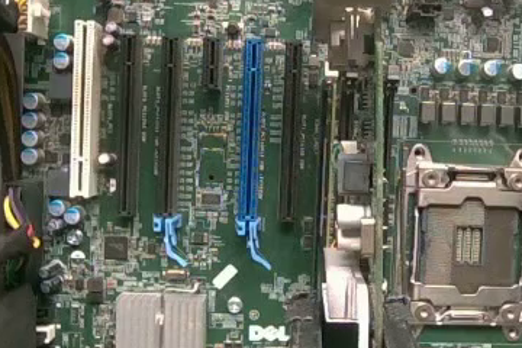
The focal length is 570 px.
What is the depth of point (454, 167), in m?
0.297
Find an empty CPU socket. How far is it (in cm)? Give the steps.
Location: (473, 237)
Edges: (465, 323), (472, 165)
Size in pixels = √((472 - 465)² + (323 - 165)²) = 158 px
True size ≈ 8.3 cm
Depth = focal length · true size / size in pixels = 570 · 8.3 / 158 = 29.9 cm
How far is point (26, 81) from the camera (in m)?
0.285
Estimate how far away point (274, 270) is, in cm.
29.6
